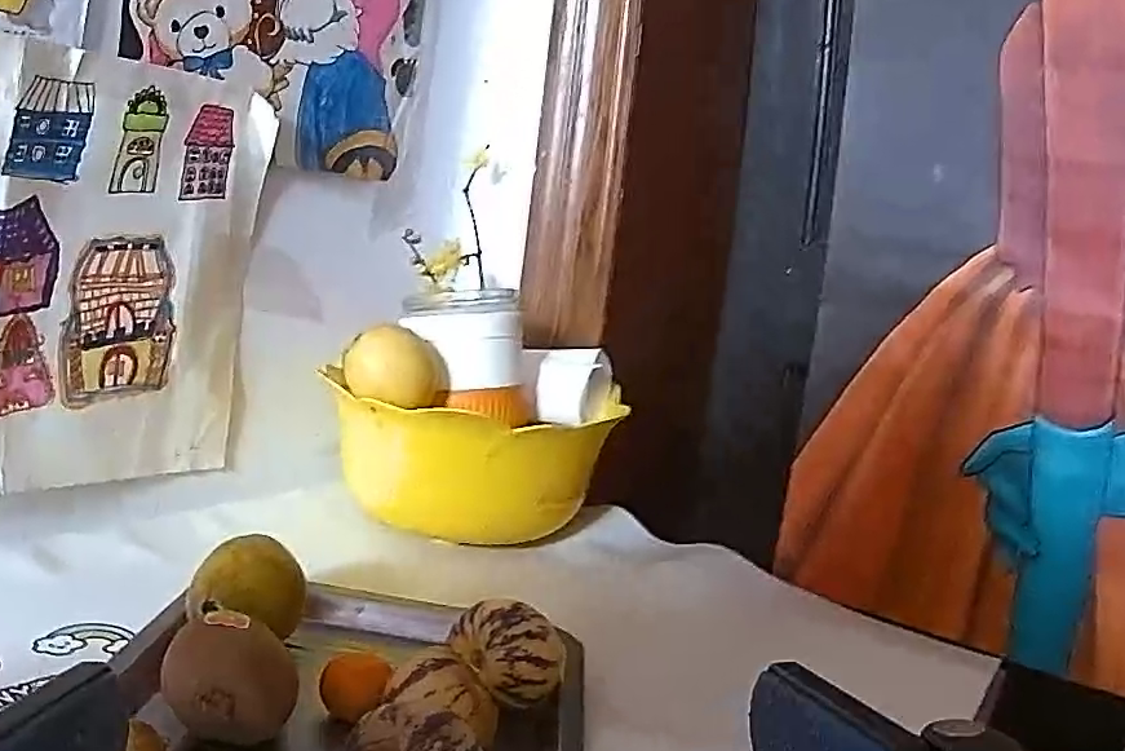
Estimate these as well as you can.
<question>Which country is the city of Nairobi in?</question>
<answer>Kenya</answer>
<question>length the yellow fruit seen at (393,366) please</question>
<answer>66 mm</answer>
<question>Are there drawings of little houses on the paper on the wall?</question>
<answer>Yes, there are.</answer>
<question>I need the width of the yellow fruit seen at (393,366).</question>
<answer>47 mm</answer>
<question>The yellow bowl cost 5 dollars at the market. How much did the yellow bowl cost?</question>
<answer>5 dollars</answer>
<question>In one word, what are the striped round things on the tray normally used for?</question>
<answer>Eating</answer>
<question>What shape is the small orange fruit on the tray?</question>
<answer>It is round, like a ball.</answer>
